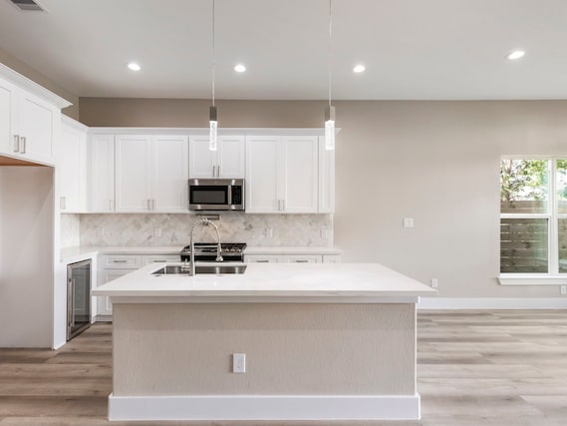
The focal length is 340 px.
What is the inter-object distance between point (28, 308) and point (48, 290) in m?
0.25

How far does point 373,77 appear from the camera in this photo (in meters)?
3.88

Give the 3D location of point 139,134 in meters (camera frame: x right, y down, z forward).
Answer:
(-1.79, -0.97, 4.17)

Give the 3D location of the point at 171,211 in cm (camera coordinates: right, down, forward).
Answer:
(-138, -2, 419)

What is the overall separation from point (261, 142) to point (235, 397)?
293 centimetres

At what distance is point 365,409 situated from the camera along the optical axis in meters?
2.16

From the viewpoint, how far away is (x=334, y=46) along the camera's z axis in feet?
10.3

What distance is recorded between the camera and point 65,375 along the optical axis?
266 centimetres

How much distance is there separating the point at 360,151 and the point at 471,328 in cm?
248

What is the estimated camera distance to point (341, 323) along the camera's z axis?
85.3 inches

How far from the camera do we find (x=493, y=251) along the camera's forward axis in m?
4.72

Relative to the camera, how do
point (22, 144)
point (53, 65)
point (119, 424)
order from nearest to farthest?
1. point (119, 424)
2. point (22, 144)
3. point (53, 65)

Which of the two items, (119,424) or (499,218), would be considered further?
(499,218)

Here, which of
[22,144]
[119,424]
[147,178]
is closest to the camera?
[119,424]

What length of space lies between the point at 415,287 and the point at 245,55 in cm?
260

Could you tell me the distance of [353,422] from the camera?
2.13 meters

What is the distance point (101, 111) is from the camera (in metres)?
4.44

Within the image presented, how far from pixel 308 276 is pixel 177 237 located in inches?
104

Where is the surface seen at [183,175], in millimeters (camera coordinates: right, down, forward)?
(-1234, -467, 4195)

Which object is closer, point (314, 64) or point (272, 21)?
point (272, 21)

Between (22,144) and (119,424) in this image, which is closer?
(119,424)

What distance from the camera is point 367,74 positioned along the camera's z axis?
379cm

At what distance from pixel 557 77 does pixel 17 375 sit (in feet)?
19.8
